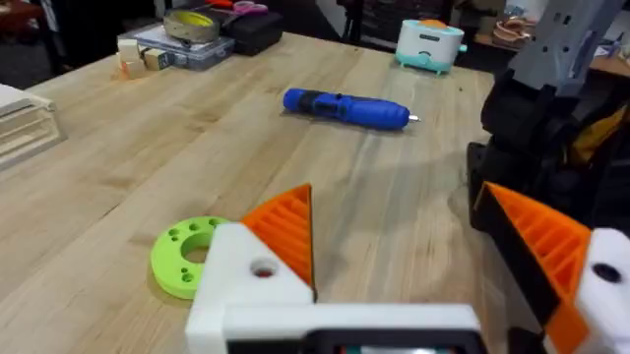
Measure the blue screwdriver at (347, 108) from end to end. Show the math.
Actual size: about 22.6 cm
Opposite edges: (283, 98), (418, 120)
Apparent size = sqrt((418 - 283)^2 + (120 - 98)^2) = 137 px
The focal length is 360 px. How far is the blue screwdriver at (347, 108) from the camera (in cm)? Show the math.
Distance from the camera = focal length * actual size / apparent size = 360 * 22.6 / 137 = 59.4 cm
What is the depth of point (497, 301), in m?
0.341
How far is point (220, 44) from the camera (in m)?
0.729
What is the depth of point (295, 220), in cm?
16.6
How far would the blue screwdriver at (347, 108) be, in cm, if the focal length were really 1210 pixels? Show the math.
Distance from the camera = focal length * actual size / apparent size = 1210 * 22.6 / 137 = 199.6 cm
